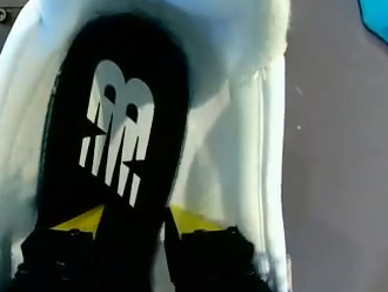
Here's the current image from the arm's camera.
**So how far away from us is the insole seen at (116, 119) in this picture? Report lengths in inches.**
Around 3.8 inches.

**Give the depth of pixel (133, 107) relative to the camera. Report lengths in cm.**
Approximately 9.8 centimeters.

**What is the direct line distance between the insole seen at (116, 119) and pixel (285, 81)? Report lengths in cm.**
They're about 12.3 centimeters apart.

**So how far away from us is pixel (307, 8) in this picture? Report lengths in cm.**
Close to 16.9 centimeters.

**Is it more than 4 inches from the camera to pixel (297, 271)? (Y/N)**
Y.

